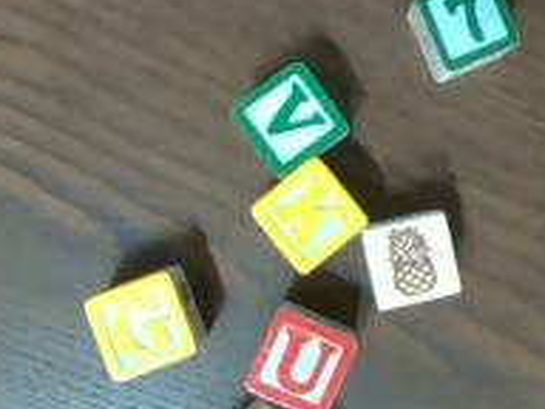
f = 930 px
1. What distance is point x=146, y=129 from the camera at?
I'd say 14.1in.
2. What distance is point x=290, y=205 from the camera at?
I'd say 12.7in.
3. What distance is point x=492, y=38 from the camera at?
I'd say 12.6in.
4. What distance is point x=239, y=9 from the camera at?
I'd say 14.0in.
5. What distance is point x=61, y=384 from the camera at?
I'd say 14.1in.
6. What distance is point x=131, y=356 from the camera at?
I'd say 12.9in.
